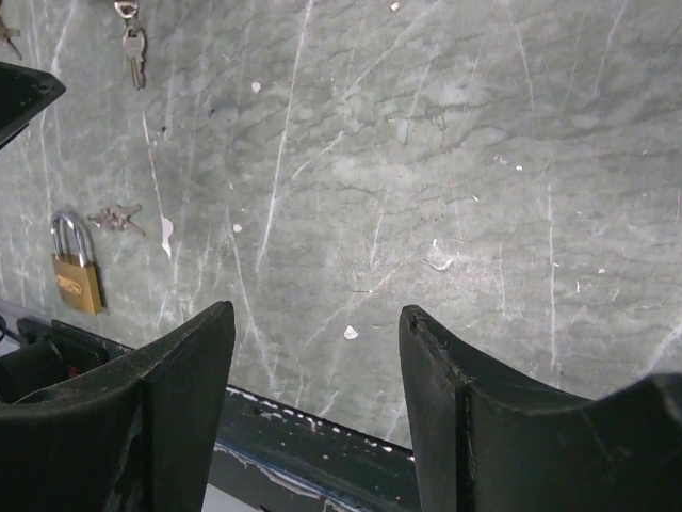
Seen from the wrist camera, should the robot steer its gripper right or left to retreat from the thin metal key near x=133, y=36?
Answer: Right
Which way should the thin metal key near x=133, y=36 be pushed to move it toward the nearest side edge of the photo, right or left?
Answer: Left
